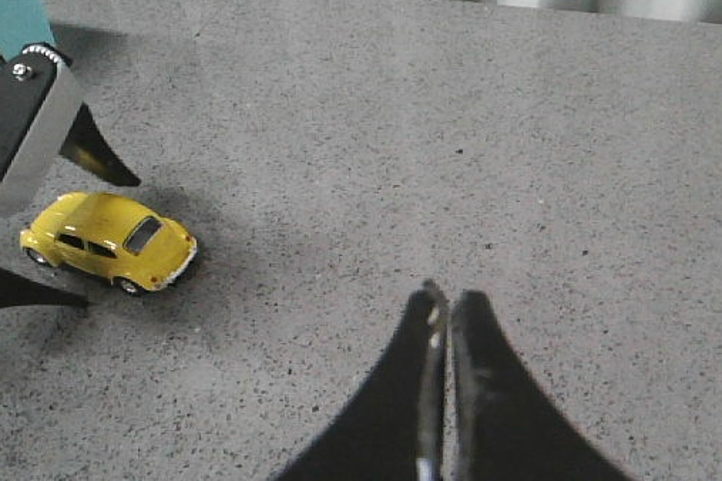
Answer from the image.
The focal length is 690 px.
Using the wrist camera's axes, express the position of the blue box at (17, 23) relative to the yellow beetle at (106, 235) as left/right, up/down and forward/back distances. Answer in mm.
Answer:
132 mm to the left, 146 mm up and 135 mm forward
Is the yellow beetle thinner than 30 mm across? Yes or no?
Answer:
no
